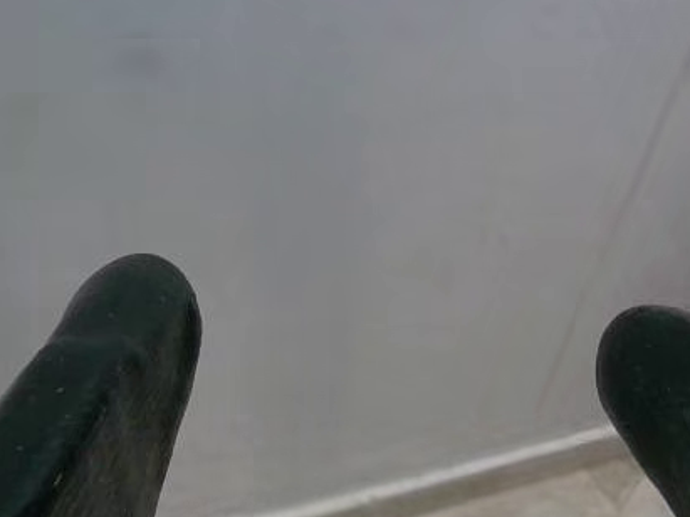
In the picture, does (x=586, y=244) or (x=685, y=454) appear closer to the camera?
(x=685, y=454)

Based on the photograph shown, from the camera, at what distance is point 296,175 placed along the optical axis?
0.523 m

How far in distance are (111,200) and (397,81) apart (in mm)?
221

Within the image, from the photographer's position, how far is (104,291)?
90 millimetres

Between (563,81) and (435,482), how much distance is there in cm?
57.5

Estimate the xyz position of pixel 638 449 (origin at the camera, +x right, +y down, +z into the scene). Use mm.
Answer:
(42, 27, 94)

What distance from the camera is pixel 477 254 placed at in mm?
654

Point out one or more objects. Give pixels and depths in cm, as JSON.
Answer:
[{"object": "skirting", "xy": [378, 501], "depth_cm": 88.5}]

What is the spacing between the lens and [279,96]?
47.7 cm

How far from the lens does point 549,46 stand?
1.724 feet

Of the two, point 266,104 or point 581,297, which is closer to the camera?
point 266,104

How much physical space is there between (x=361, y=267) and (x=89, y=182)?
0.241m

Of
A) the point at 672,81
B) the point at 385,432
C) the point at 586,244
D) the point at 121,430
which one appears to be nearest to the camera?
the point at 121,430

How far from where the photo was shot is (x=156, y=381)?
0.082 metres

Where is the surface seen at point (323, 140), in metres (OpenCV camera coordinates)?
(-0.016, -0.089, 0.511)

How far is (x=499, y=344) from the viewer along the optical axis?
0.774 metres

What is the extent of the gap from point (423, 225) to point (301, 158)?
0.469ft

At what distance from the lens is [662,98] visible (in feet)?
1.995
